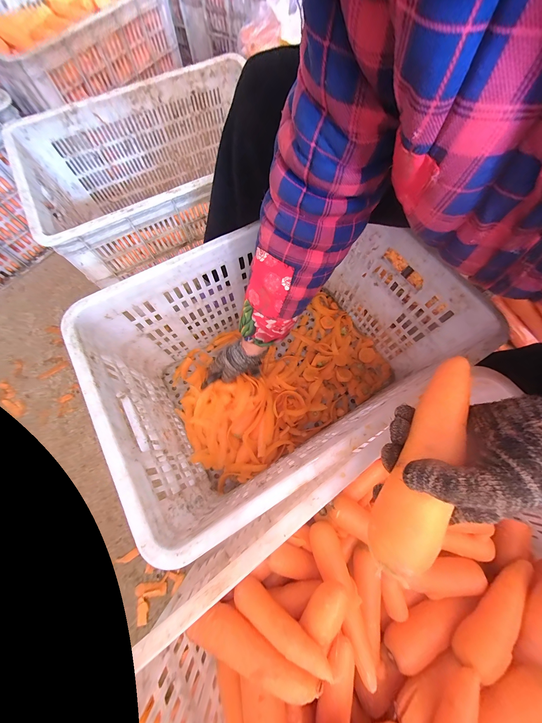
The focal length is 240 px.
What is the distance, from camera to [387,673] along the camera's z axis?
31.2cm

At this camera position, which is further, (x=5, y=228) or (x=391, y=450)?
(x=5, y=228)

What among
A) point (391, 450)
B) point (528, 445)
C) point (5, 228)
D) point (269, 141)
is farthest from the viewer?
point (5, 228)

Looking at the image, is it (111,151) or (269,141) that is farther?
(111,151)

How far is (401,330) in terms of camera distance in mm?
480

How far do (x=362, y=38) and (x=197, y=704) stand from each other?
60.8 cm

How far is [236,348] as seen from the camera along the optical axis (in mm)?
420

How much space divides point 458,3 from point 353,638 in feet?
1.65

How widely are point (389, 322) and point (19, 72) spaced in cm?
97.7

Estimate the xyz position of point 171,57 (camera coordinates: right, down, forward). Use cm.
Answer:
(-31.3, -95.8, 74.6)

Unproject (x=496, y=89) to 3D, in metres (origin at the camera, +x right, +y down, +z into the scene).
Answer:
(0.105, -0.126, 0.110)

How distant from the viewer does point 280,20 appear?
0.56 meters

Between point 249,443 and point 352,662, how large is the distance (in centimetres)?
31.0

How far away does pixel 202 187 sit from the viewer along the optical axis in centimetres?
41.1

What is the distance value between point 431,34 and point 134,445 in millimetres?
396

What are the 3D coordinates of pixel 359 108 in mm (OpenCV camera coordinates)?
(59, -166, 156)

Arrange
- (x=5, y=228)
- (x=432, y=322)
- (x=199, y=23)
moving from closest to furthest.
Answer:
(x=432, y=322)
(x=5, y=228)
(x=199, y=23)

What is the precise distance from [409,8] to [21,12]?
1277 millimetres

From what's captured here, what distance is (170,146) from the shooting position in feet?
2.03

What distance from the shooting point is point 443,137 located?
131 mm

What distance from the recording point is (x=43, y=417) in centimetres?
54.1

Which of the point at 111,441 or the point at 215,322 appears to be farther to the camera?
the point at 215,322

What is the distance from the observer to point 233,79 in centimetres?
58.2
